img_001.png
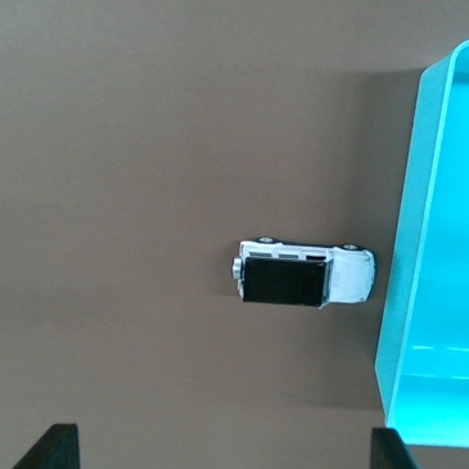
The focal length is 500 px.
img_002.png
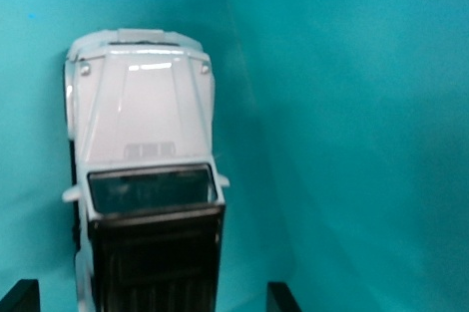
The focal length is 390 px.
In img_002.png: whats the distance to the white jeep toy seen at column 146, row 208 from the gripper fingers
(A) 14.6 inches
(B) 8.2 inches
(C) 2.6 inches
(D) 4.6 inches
C
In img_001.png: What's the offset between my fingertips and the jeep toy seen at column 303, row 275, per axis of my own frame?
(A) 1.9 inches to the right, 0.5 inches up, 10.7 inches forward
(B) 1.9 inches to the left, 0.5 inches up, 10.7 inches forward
A
